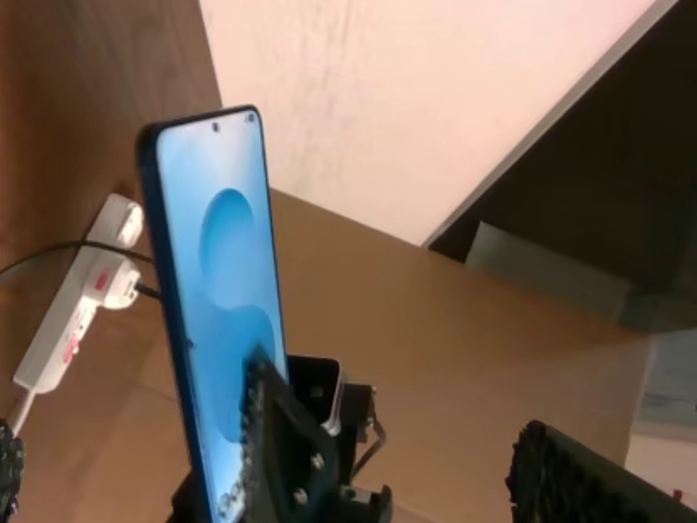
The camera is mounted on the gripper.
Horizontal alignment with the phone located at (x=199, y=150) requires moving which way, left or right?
left

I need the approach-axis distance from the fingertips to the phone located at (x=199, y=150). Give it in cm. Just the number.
11.3

